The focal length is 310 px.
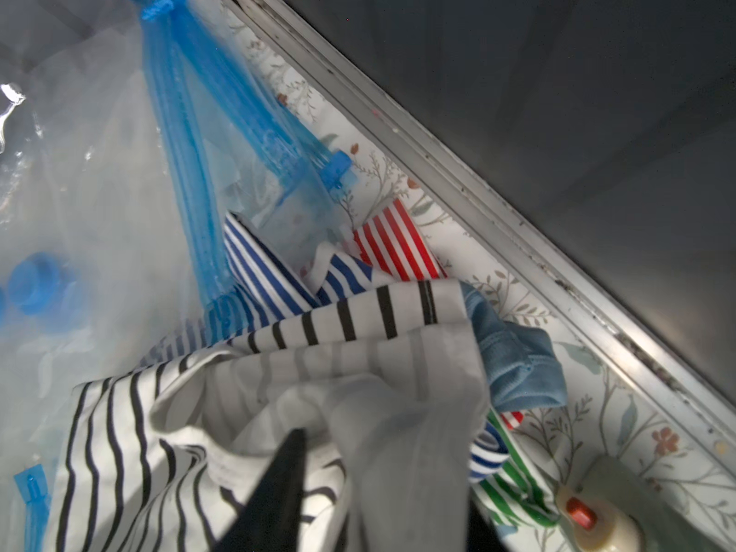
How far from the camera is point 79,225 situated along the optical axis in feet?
0.95

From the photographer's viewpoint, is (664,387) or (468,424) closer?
(468,424)

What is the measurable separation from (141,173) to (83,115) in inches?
3.61

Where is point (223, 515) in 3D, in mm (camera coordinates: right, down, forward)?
(-32, 50, 69)

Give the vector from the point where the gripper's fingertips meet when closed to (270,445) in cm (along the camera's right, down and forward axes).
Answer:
(-3.5, 0.8, 1.7)

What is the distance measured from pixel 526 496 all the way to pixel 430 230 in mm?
158

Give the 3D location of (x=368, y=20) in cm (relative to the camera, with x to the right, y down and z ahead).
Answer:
(0.0, -16.8, 21.6)

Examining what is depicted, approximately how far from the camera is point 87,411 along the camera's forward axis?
0.19 meters

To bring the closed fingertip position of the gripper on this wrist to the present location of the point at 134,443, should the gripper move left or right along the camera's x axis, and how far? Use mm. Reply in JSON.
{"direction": "left", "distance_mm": 132}

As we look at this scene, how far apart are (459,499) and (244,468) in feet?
0.17

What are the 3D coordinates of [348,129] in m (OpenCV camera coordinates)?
(-0.016, -0.111, 0.251)

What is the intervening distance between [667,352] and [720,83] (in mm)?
212

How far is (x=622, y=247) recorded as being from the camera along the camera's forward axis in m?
0.19

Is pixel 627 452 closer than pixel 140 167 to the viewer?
Yes

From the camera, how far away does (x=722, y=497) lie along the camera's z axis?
196 millimetres

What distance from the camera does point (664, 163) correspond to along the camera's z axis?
0.12 meters

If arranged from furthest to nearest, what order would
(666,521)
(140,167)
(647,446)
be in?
(140,167), (647,446), (666,521)

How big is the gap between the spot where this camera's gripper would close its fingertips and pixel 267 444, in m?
0.04

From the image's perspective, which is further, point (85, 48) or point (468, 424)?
point (85, 48)

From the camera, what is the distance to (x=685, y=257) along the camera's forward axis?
0.15m

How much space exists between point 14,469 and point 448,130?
48.5cm

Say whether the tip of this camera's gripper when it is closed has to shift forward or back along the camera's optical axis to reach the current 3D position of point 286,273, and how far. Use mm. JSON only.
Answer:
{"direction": "forward", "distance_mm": 65}

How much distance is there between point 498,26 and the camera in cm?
13.4

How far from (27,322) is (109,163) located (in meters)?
0.17

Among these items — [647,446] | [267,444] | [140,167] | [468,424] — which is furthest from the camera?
[140,167]

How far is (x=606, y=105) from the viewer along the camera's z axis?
0.405 feet

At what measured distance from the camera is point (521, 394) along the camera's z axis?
16.3 centimetres
